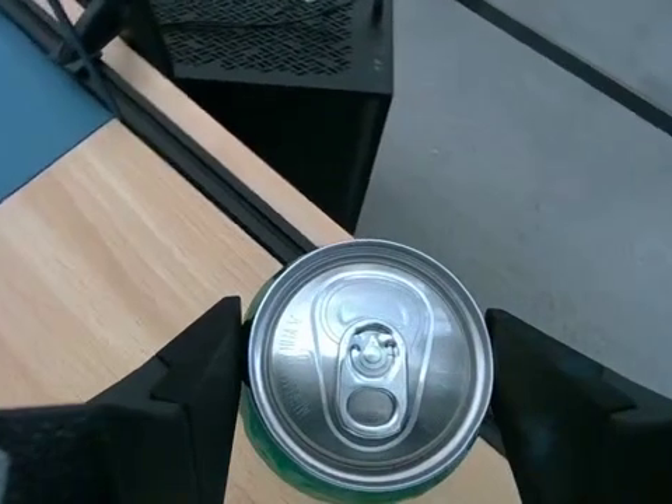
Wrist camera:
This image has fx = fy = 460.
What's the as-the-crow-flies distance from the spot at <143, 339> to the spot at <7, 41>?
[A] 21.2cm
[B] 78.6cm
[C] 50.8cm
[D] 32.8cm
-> A
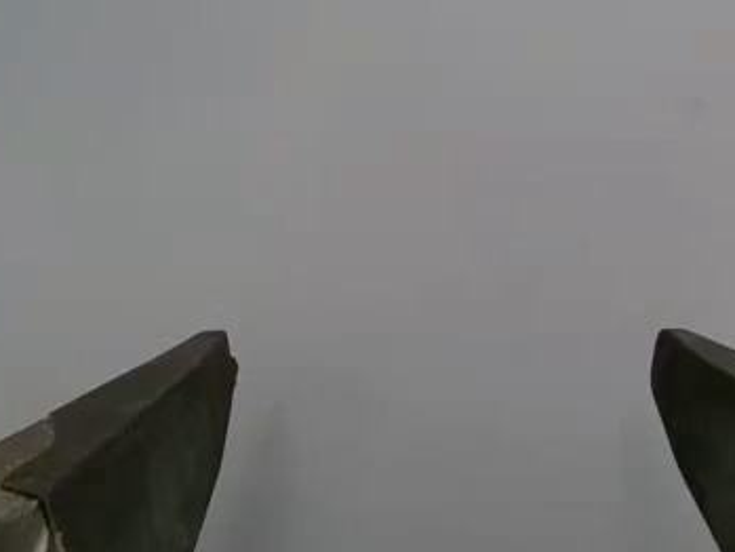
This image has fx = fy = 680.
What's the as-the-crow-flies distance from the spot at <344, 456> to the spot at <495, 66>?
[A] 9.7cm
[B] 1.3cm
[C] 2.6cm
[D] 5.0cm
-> A
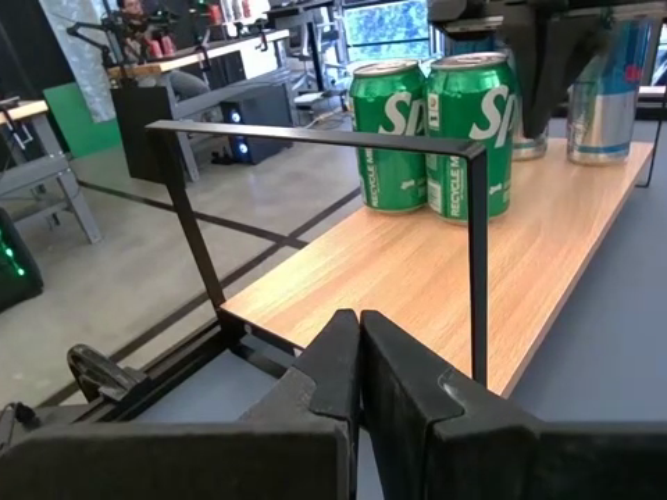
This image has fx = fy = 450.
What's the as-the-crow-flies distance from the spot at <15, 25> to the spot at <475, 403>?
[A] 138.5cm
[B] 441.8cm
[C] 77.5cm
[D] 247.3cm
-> B
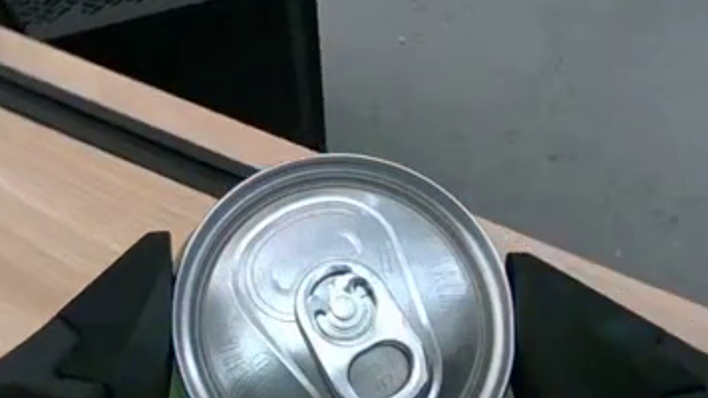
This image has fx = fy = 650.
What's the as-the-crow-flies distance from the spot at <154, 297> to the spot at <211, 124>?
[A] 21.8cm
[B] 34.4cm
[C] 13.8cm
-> A
